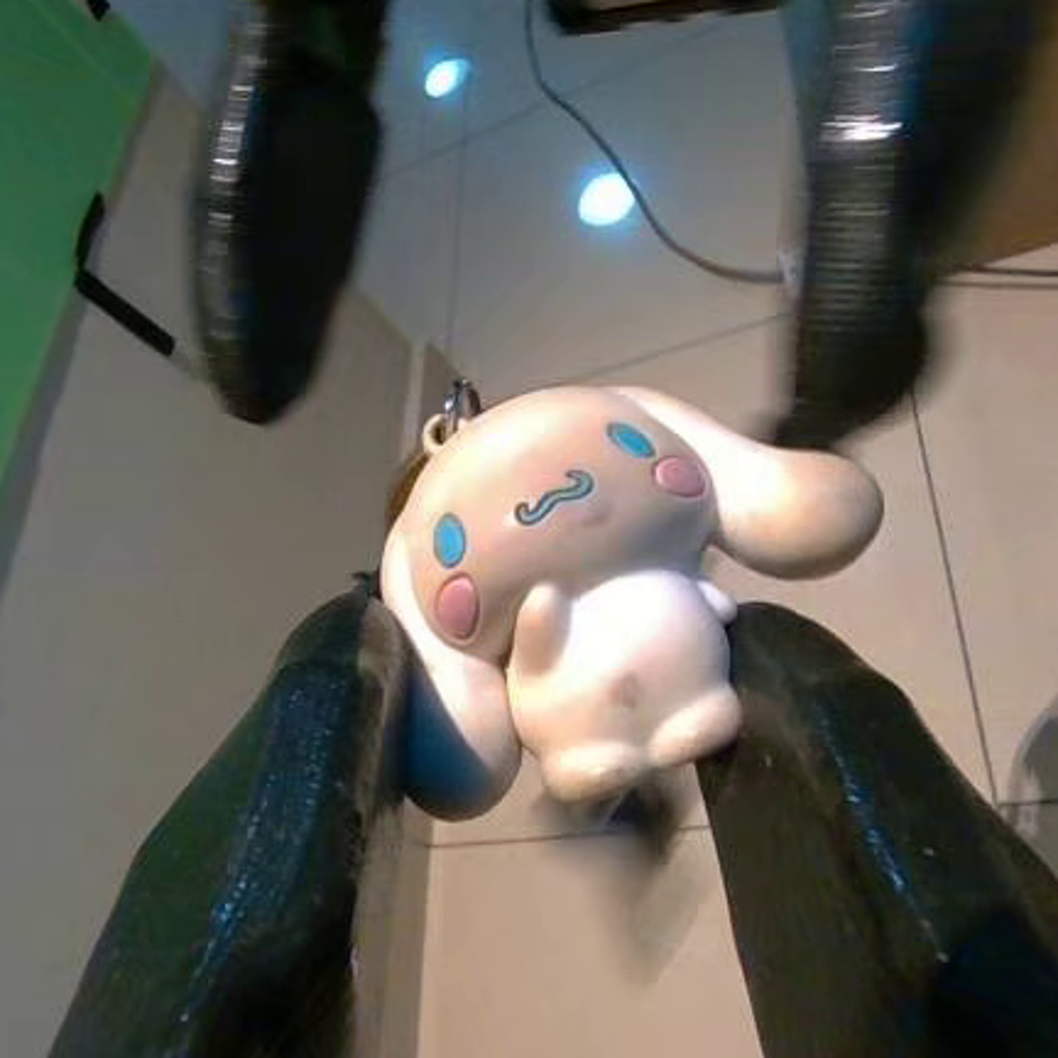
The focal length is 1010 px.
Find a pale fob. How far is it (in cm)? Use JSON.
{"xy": [552, 598], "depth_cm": 9.0}
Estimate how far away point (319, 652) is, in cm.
8.4
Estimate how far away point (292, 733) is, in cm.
7.1
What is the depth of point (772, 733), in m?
0.081
